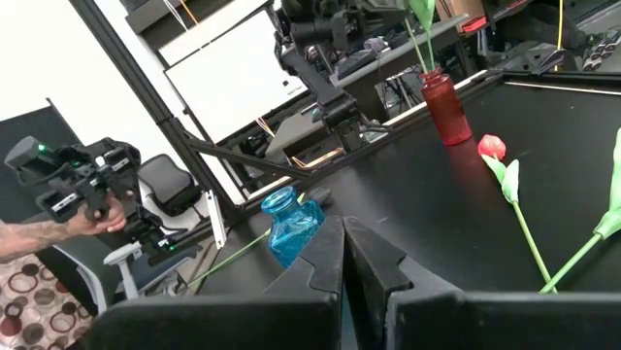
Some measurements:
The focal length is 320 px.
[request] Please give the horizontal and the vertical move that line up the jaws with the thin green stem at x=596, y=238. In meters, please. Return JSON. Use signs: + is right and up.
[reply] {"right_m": 0.218, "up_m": -0.082}
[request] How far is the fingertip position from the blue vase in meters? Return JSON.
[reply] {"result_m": 0.275}
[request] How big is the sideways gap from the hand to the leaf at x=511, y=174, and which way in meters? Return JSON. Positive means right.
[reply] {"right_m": 0.228}
